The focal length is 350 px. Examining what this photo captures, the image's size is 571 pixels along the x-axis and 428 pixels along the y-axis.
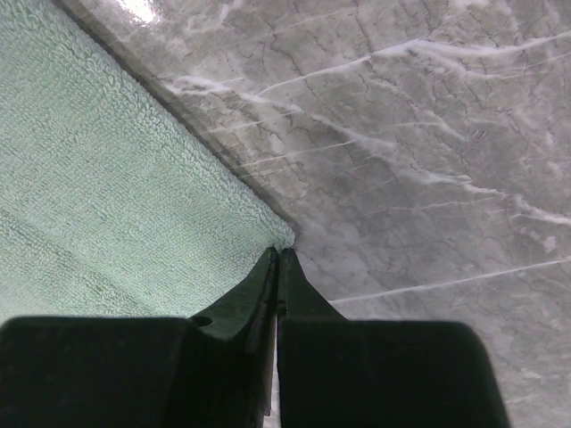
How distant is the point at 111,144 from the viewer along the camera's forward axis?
0.401 ft

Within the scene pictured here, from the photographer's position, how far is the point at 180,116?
0.385ft

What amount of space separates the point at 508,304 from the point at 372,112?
0.124 m

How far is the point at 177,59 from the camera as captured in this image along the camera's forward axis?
0.352 ft

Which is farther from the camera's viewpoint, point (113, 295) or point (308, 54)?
point (113, 295)

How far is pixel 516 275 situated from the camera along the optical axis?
0.159 metres

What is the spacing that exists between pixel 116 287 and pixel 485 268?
0.169 meters

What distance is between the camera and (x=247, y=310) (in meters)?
0.082

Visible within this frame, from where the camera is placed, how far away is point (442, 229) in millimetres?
144

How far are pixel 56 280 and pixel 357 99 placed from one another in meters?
0.154

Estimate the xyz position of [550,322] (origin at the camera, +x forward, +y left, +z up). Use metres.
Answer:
(0.178, -0.132, -0.057)

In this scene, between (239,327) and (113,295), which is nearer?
(239,327)

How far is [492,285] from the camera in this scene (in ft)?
0.535

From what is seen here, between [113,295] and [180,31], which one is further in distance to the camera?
[113,295]

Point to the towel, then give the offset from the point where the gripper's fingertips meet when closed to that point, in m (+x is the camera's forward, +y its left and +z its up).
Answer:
(108, 197), offset (-0.015, 0.065, 0.024)

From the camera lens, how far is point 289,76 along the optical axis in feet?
0.361

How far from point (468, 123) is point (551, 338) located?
14.2 cm

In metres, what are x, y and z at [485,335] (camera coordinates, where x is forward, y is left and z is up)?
(0.185, -0.103, -0.066)
